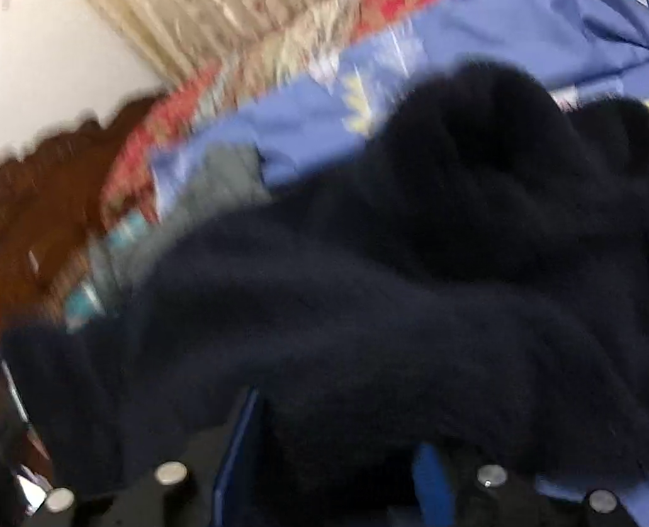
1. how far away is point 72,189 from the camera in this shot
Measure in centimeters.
107.4
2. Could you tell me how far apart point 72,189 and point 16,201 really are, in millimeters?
208
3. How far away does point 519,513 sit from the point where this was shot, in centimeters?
5.8
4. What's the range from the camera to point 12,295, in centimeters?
85.6
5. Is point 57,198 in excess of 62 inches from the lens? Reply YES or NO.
NO
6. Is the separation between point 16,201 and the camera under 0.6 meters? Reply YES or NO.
NO
